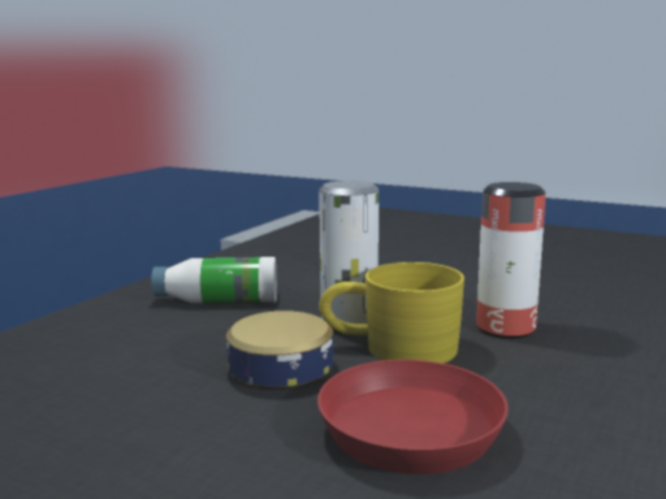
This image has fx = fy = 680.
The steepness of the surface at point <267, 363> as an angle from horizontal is 90 degrees.
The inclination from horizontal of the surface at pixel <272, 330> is 0 degrees.
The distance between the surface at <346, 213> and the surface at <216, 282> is 17.1 centimetres.
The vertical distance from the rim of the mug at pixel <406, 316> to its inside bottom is 5.9 centimetres.
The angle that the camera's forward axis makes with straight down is 75 degrees.
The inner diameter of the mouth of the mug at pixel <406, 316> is 7.8 centimetres.
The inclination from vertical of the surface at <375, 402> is 90 degrees.
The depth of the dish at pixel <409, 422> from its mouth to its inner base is 1.9 centimetres.
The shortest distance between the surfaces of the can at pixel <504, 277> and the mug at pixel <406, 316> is 3.2 centimetres.
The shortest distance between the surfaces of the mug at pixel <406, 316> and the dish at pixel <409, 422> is 3.4 centimetres.
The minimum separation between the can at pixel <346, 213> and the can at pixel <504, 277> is 9.2 centimetres.
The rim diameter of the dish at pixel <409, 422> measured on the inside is 12.1 centimetres.
